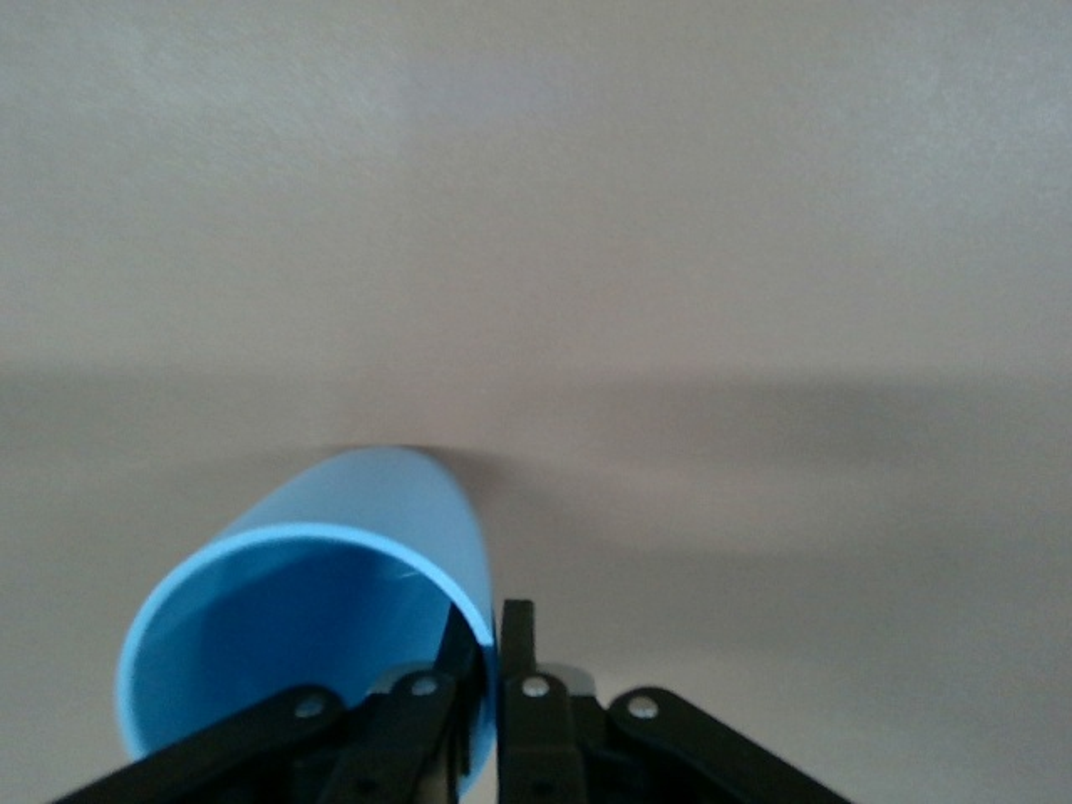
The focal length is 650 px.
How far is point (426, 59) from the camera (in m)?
0.199
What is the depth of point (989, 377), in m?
0.220
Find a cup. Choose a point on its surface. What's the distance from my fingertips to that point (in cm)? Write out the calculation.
Where the fingertips would meet: at (497, 640), depth ~ 16.4 cm
Cup: at (304, 628), depth ~ 19.0 cm
Forward = object depth - fingertip depth = 19.0 - 16.4 = 2.6 cm
Right of the fingertips ~ -5.9 cm
Down from the fingertips ~ 0.6 cm
Total distance = sqrt(forward**2 + right**2 + down**2) = sqrt(2.6**2 + (-5.9)**2 + 0.6**2) = 6.5 cm
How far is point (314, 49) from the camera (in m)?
0.199
